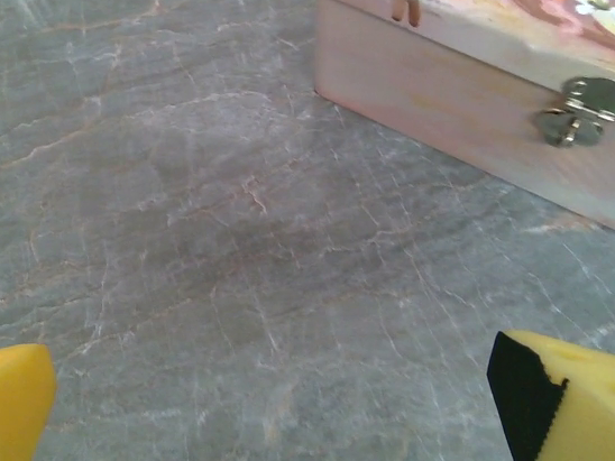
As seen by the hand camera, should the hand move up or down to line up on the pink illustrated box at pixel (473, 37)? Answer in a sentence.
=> In the wrist camera frame, the gripper points at the pink illustrated box by going up.
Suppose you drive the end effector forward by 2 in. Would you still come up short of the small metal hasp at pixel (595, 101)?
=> Yes
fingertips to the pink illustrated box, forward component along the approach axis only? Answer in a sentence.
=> For the fingertips to be even with the pink illustrated box, the arm must advance 4.0 in.
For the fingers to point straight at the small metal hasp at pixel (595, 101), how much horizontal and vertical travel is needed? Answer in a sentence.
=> Pointing the fingers straight at the small metal hasp at pixel (595, 101) calls for a shift of 4.5 in to the right and 1.3 in up.
